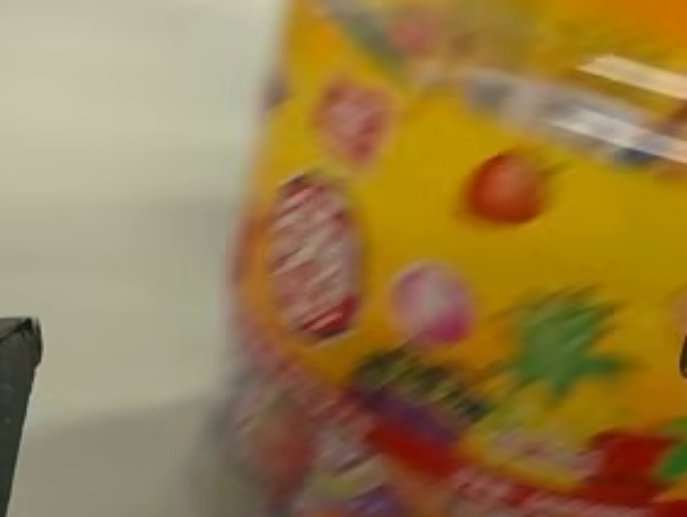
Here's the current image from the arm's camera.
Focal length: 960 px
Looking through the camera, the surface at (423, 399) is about seventeen centimetres away.
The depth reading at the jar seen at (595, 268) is fourteen centimetres.
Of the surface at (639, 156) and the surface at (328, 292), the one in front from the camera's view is the surface at (639, 156).
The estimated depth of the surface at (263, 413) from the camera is twenty centimetres.
